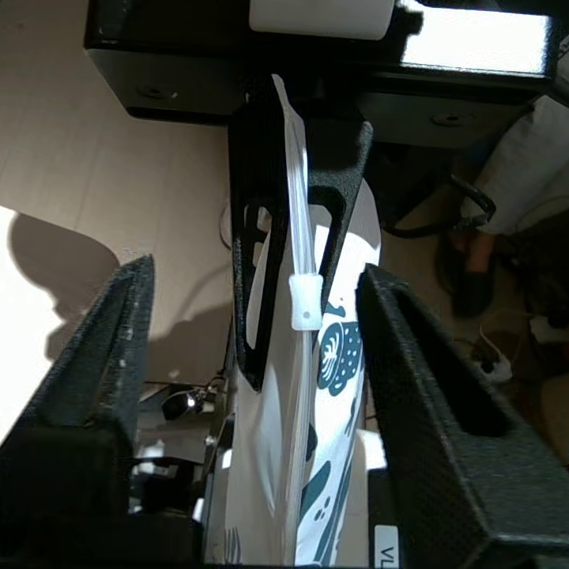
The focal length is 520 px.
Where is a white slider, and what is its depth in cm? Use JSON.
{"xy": [307, 300], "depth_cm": 10.6}
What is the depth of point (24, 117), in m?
1.275
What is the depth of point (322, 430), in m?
0.156
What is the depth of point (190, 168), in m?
1.390
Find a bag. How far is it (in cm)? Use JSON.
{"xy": [332, 412], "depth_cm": 16.0}
